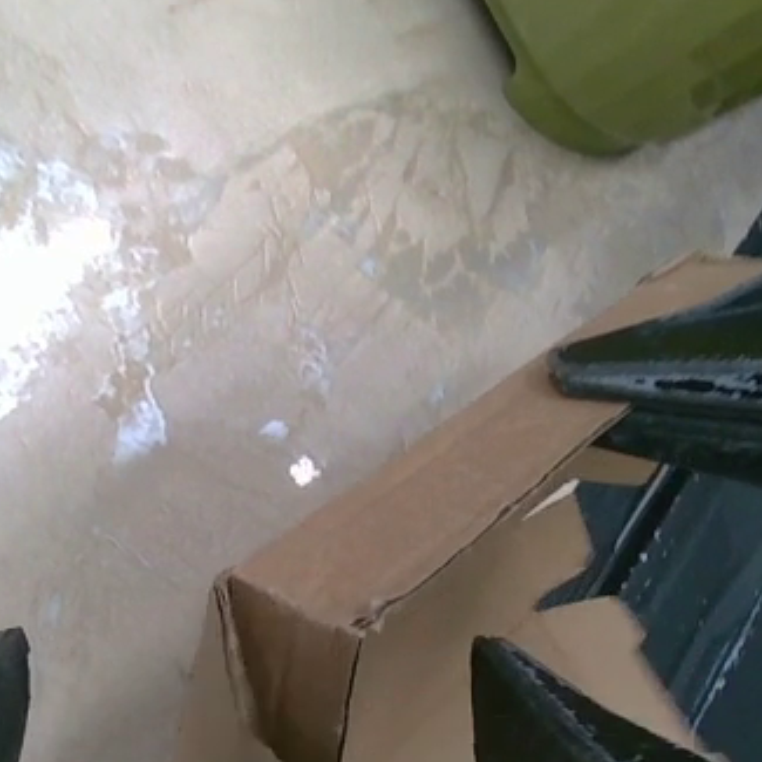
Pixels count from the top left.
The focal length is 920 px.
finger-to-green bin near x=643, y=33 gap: 286 mm
